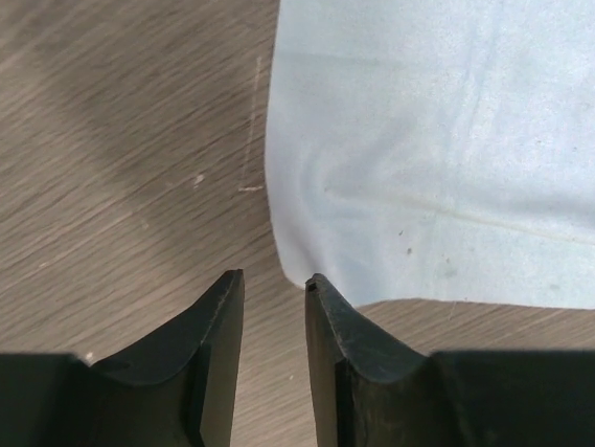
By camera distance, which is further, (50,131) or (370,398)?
(50,131)

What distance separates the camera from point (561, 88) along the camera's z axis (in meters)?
0.15

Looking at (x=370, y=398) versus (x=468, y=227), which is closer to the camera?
(x=370, y=398)

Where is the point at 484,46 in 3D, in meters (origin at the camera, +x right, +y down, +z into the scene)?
(0.058, -0.055, 0.142)

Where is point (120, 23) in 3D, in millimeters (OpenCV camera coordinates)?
(-55, -62, 139)

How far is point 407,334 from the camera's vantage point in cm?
17.4

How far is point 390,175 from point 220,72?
65 millimetres

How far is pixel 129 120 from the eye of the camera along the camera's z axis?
14.8cm

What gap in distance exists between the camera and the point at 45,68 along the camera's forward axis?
142mm

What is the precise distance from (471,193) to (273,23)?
86 mm

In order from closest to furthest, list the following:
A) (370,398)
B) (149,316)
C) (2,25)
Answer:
(370,398)
(2,25)
(149,316)

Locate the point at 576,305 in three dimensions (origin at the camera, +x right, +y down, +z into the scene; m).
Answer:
(0.104, 0.030, 0.170)

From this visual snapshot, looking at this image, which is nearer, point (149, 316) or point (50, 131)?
point (50, 131)

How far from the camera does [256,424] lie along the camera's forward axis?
187 millimetres

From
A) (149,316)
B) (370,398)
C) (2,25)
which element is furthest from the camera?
(149,316)

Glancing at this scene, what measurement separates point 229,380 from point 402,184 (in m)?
0.09

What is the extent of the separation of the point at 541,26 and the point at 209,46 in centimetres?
10.2

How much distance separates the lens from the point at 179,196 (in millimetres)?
156

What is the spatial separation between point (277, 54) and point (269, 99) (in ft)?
0.05

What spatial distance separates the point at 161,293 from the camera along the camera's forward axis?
0.551 feet

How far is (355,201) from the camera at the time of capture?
0.16 meters

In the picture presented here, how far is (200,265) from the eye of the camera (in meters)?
0.16

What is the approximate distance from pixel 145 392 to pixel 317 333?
63 mm
